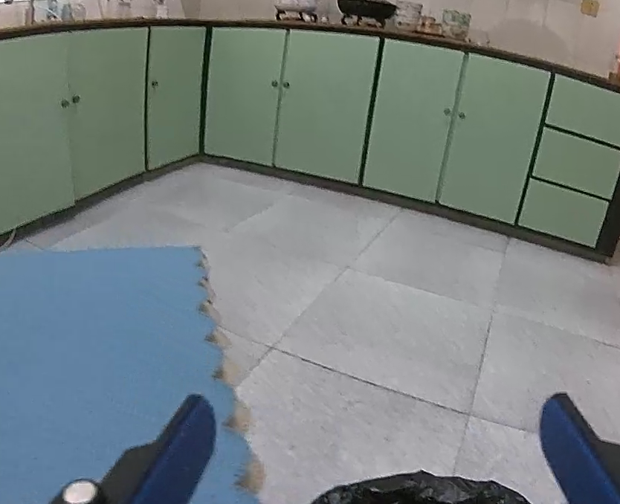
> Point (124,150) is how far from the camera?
About 6 feet.
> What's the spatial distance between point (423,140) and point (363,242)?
About 2 feet.
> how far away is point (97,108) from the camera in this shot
About 6 feet.
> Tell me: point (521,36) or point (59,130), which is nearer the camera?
Point (59,130).
